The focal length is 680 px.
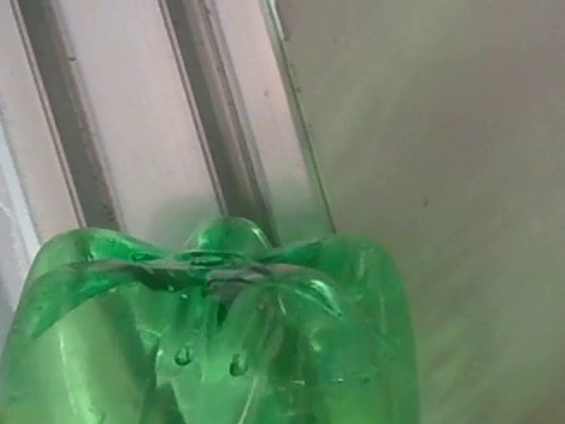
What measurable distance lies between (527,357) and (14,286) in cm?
10.0

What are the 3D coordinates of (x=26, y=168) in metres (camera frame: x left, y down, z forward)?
(0.051, -0.009, 0.135)

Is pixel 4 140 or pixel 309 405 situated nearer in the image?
pixel 309 405

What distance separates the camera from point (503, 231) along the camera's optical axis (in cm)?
11.6

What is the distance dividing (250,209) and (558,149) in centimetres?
5.4

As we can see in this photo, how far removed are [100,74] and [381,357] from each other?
0.242ft

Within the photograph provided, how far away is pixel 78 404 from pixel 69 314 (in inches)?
0.46

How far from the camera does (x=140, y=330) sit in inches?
3.49

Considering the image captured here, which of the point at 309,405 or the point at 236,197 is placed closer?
the point at 309,405

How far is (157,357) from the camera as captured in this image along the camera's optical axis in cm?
8.8

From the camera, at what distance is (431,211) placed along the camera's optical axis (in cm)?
11.9

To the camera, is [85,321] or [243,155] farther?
[243,155]

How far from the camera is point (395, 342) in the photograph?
10.7cm

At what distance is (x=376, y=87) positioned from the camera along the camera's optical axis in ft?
0.39

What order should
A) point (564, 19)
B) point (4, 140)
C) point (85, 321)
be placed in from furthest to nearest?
1. point (4, 140)
2. point (564, 19)
3. point (85, 321)

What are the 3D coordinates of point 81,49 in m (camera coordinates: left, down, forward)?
(0.038, -0.031, 0.128)

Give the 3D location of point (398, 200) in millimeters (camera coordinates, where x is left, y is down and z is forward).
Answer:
(-20, -2, 120)

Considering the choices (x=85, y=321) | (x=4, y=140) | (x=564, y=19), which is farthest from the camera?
(x=4, y=140)

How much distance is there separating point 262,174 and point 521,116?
4.5 cm

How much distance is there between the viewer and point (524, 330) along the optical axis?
0.386ft

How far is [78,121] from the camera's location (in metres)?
0.13

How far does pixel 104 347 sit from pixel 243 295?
19 millimetres

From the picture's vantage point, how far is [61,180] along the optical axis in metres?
0.13
